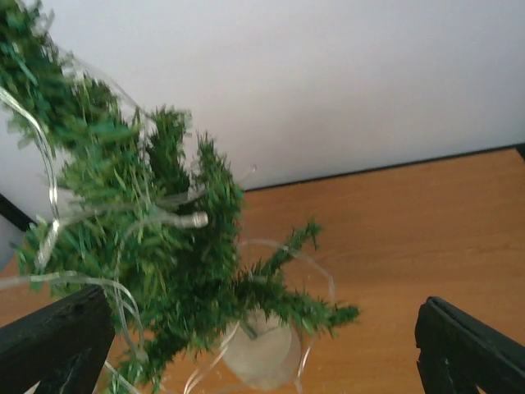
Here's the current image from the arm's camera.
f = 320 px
Relative to my fingers, the tree is on my left.
Moving straight along its axis, the tool tip reaches the level of the tree after 8.7 centimeters.
